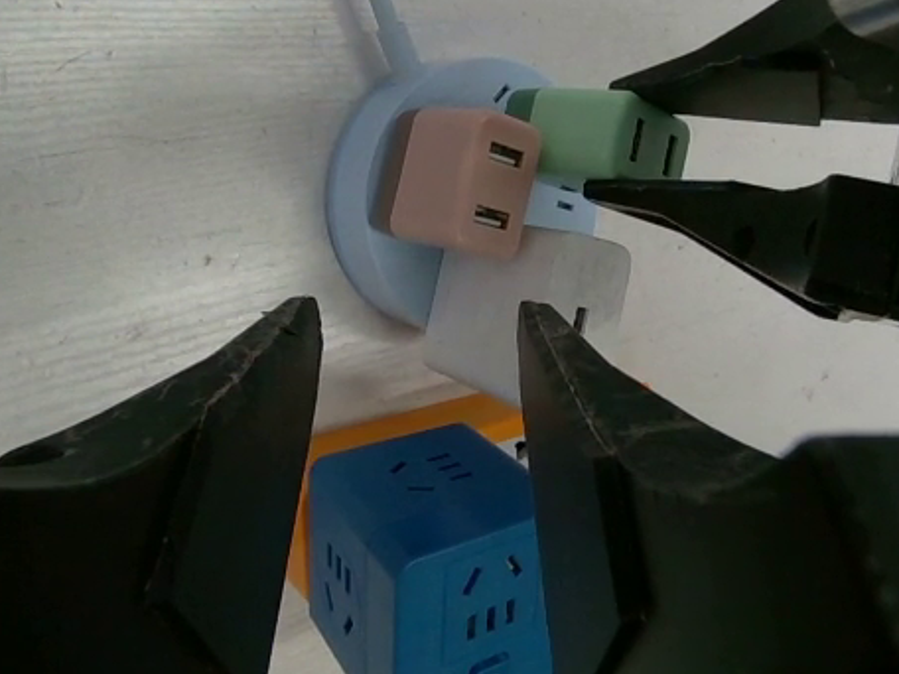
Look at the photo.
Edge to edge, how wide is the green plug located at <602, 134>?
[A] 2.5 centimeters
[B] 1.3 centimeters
[A]
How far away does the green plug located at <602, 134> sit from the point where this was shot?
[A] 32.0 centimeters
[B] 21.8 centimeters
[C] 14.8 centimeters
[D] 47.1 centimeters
[B]
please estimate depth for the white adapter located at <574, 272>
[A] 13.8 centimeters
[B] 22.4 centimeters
[B]
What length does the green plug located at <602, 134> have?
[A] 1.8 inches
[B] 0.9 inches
[A]
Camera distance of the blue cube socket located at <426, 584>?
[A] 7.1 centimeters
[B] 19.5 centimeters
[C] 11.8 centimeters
[B]
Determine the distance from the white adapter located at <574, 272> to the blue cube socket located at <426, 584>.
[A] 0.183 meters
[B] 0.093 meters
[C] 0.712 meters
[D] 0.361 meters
[B]
